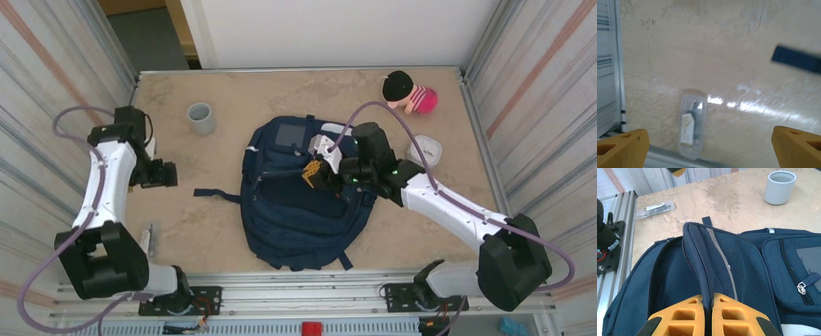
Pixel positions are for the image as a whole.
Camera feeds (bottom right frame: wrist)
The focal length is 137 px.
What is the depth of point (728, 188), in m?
0.516
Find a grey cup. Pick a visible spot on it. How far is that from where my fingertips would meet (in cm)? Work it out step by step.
Where the fingertips would meet: pixel (711, 303), depth ~ 9.4 cm
Grey cup: pixel (779, 187), depth ~ 37.1 cm
Ahead = object depth - fingertip depth = 37.1 - 9.4 = 27.7 cm
Right of the fingertips ~ 19.1 cm
Down from the fingertips ~ -21.2 cm
Distance = sqrt(ahead**2 + right**2 + down**2) = sqrt(27.7**2 + 19.1**2 + (-21.2)**2) = 39.8 cm
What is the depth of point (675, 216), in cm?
45.4
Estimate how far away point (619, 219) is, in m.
0.482
